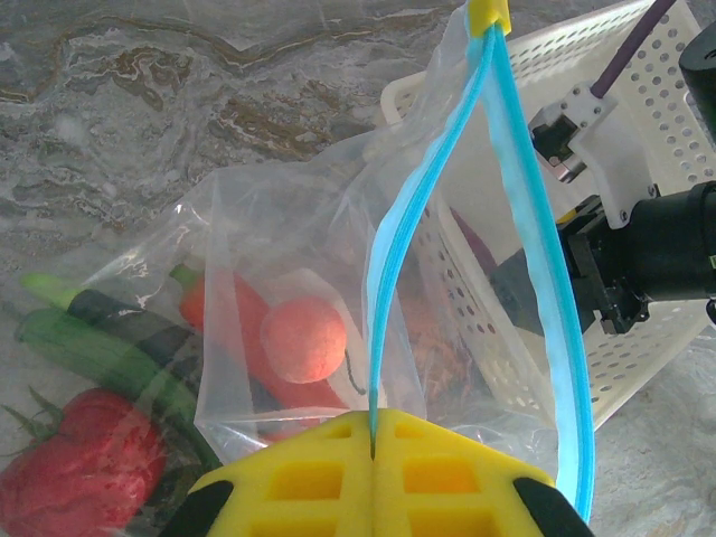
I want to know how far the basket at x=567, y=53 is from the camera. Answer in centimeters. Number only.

40

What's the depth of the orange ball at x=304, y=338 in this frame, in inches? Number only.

10

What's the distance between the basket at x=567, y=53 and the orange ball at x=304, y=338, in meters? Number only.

0.36

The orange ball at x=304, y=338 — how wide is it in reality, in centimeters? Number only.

5

